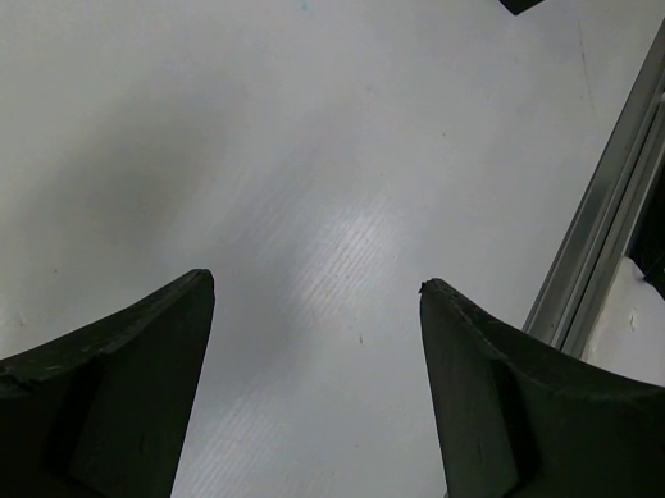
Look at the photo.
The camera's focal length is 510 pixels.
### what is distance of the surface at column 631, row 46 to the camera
approximately 45.2 centimeters

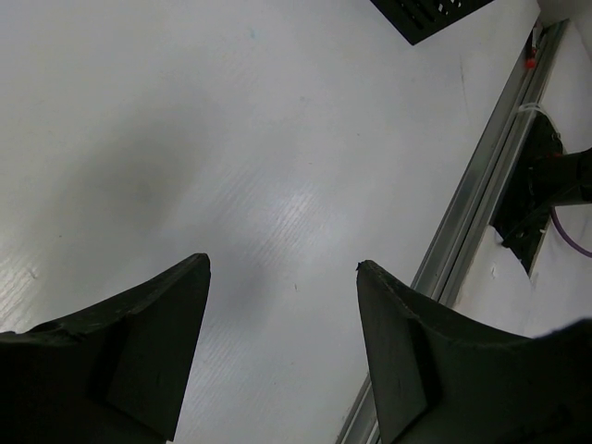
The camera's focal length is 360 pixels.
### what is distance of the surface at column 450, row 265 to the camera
approximately 39.3 centimeters

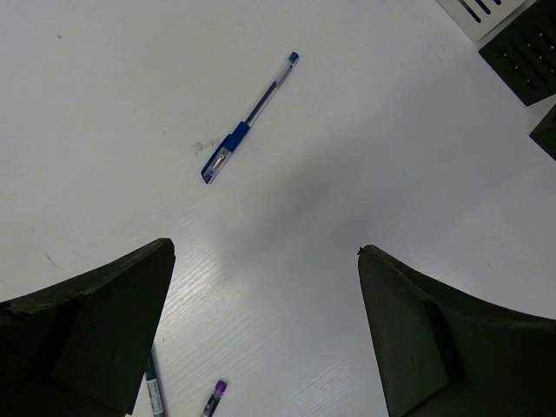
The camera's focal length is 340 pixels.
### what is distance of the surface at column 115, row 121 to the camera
approximately 31.5 centimeters

